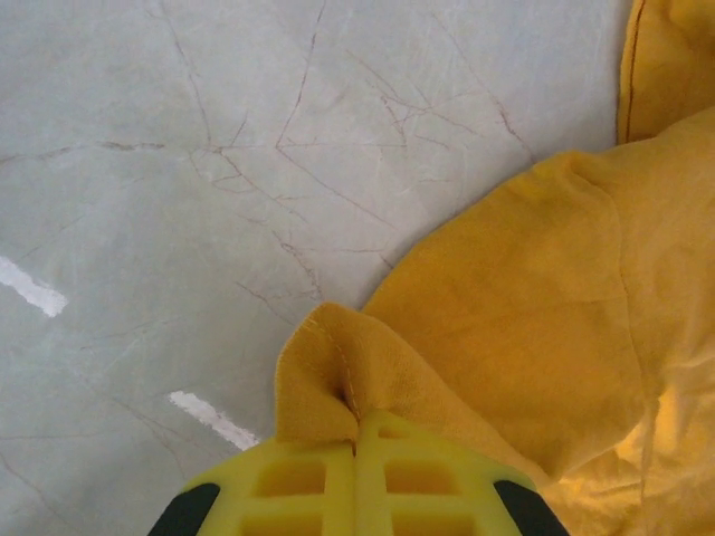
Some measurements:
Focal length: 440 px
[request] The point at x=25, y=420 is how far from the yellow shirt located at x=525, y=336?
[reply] 13.4 cm
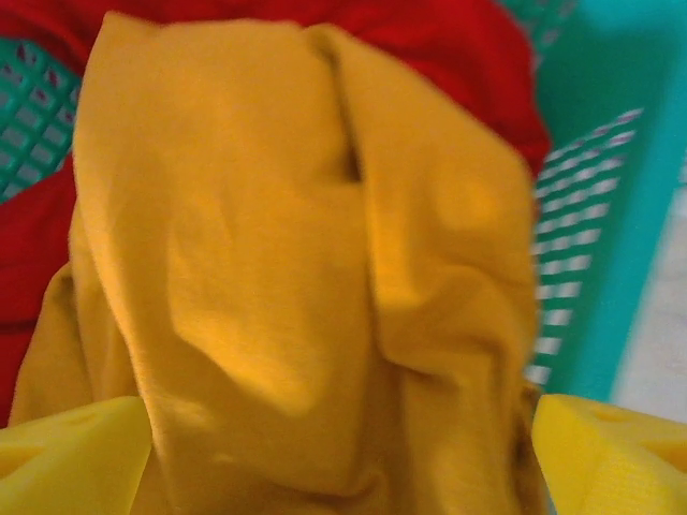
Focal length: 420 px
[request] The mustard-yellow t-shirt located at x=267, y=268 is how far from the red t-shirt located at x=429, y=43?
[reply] 11.9 cm
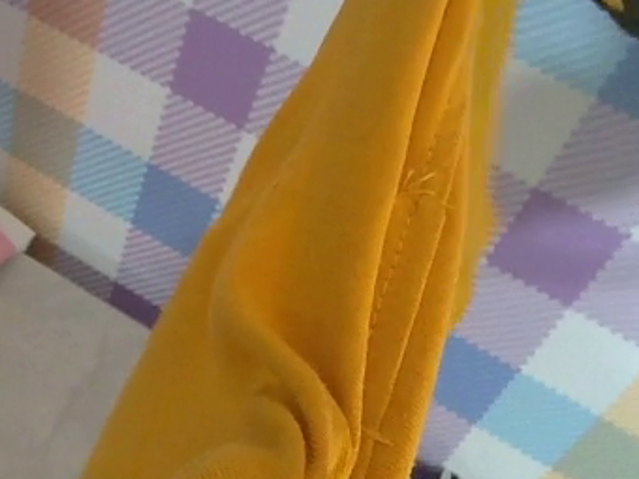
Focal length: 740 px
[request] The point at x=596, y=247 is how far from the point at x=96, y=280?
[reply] 56.5 cm
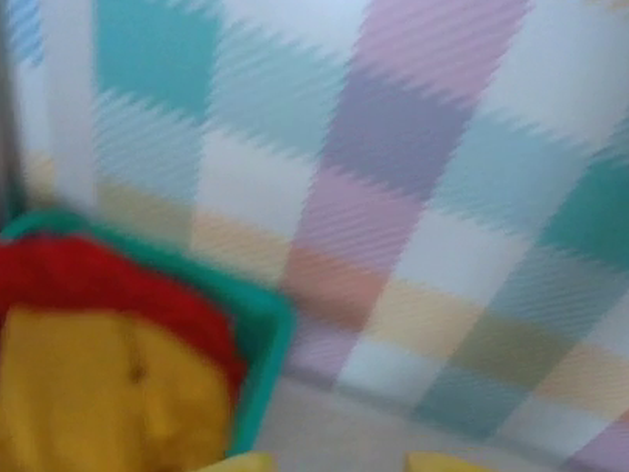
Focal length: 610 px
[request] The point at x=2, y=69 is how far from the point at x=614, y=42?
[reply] 42.2 cm
